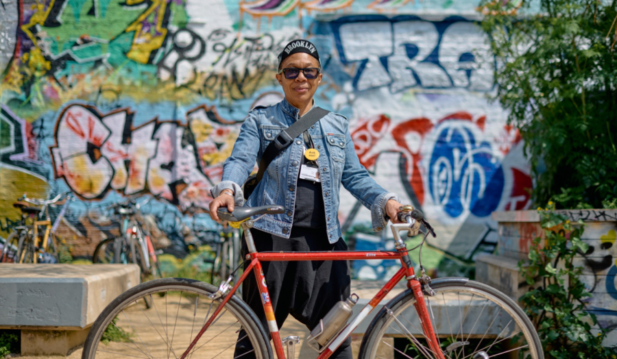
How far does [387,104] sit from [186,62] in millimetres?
2886

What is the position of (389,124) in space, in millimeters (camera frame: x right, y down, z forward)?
(1122, -769, 6152)

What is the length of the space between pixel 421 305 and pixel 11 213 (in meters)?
6.13

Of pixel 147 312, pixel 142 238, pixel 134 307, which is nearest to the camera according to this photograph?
pixel 134 307

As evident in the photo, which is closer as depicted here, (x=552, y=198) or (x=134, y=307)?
(x=134, y=307)

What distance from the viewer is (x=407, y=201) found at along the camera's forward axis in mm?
6082

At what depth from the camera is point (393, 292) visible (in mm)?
3744

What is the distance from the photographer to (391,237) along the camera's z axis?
19.9ft

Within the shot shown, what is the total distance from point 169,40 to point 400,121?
3434 mm

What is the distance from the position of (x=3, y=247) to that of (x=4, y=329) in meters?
3.05

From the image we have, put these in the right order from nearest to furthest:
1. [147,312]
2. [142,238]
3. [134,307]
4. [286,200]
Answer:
1. [286,200]
2. [134,307]
3. [147,312]
4. [142,238]

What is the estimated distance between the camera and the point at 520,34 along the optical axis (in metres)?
4.98

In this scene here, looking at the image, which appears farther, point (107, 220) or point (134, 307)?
point (107, 220)

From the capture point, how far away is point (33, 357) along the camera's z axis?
308 cm

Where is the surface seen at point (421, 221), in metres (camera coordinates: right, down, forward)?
(0.51, 0.19, 1.97)

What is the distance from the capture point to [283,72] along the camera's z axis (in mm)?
2141

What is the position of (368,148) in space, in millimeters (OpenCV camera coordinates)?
(834, -434, 6141)

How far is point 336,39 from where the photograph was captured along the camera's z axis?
6188 millimetres

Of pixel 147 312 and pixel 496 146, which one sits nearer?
pixel 147 312

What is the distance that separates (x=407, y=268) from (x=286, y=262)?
564mm

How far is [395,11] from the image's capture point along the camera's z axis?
6.18 m

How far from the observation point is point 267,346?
1.95 metres

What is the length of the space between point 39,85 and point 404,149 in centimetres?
516
